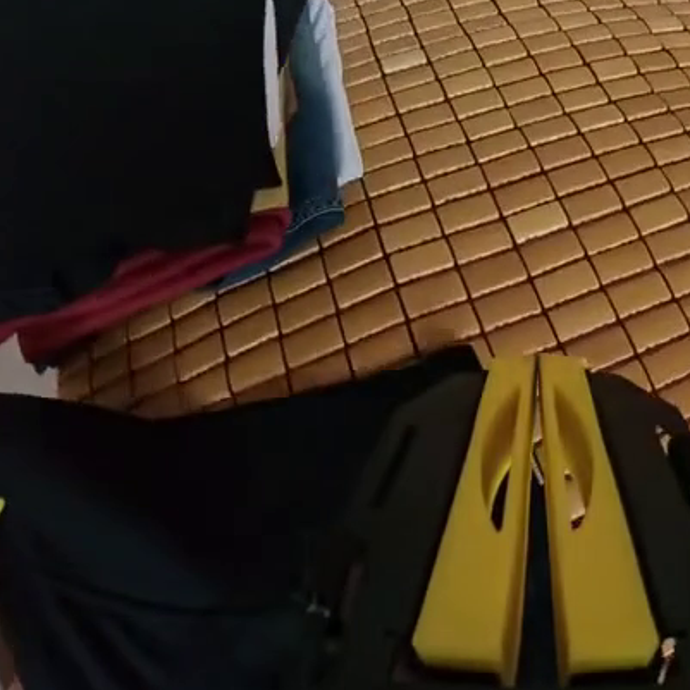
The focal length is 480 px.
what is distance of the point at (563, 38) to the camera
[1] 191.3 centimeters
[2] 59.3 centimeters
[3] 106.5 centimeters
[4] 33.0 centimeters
4
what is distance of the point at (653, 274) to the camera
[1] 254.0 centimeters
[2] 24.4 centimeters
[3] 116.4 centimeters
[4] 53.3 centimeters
2
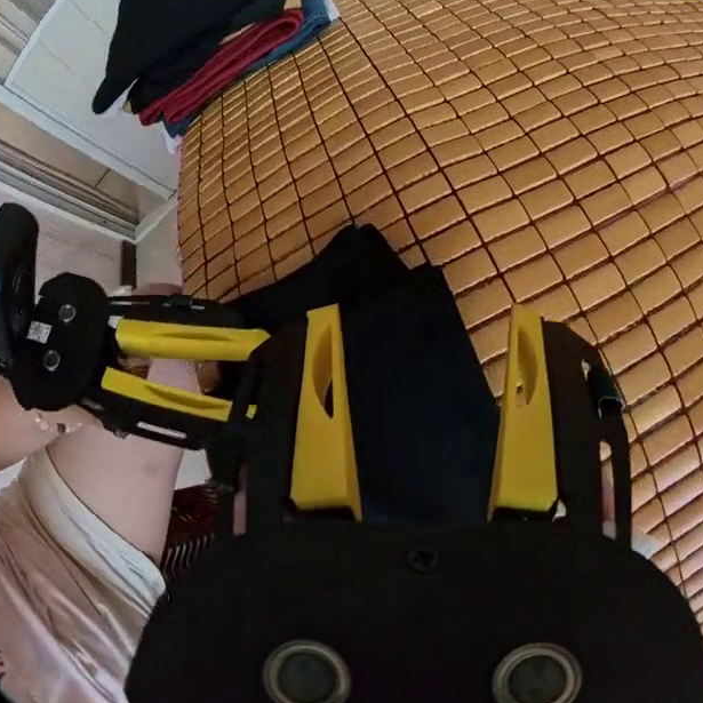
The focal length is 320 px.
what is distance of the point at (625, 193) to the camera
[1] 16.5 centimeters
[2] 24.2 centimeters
1
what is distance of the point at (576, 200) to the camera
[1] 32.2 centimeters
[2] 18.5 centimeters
2
